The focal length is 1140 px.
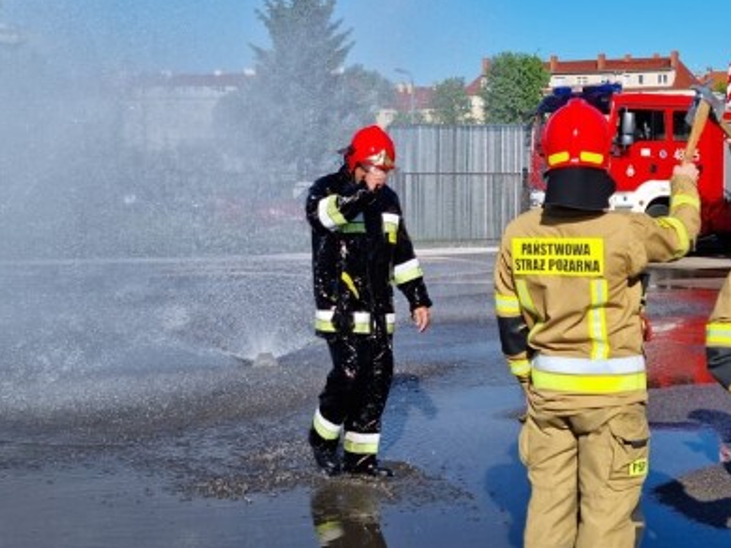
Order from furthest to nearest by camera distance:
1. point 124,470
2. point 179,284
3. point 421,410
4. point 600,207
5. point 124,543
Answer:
point 179,284
point 421,410
point 124,470
point 124,543
point 600,207

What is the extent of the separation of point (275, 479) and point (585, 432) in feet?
9.41

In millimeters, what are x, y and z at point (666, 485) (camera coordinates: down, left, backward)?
(1158, -1652, -6259)

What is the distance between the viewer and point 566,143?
3.97 metres

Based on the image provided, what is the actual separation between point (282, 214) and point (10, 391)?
23.5m

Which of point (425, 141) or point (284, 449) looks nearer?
point (284, 449)

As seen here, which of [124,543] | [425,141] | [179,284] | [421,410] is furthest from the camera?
[425,141]

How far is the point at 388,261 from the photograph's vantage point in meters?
6.38

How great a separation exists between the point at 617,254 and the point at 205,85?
190ft

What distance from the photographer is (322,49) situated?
2390 inches

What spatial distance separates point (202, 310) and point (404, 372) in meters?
4.94

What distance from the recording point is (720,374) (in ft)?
11.3

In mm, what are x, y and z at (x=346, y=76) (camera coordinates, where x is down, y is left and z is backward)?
(-10647, 988, -60911)

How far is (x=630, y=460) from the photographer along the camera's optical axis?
394cm

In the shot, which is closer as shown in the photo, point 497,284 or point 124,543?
point 497,284

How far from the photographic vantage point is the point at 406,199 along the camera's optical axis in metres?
26.7

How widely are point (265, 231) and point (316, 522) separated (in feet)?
82.4

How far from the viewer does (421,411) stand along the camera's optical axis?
8.27 m

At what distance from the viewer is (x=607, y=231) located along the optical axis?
3.96 meters

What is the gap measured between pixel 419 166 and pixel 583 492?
2314 cm

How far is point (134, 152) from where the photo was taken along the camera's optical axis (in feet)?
125

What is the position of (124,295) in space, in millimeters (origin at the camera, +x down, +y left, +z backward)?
(293, 3340, -16046)
